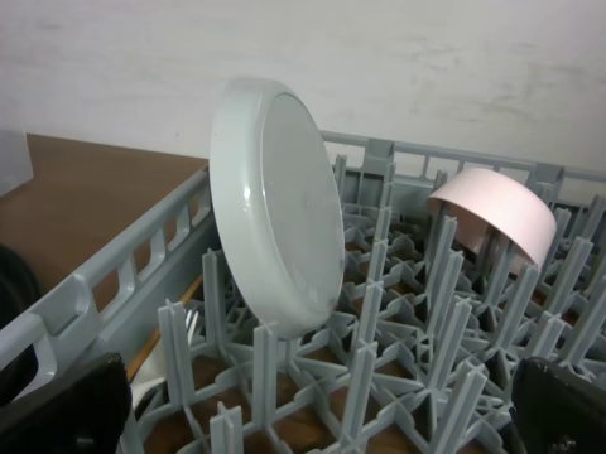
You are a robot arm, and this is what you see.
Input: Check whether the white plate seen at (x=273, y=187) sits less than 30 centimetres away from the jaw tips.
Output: Yes.
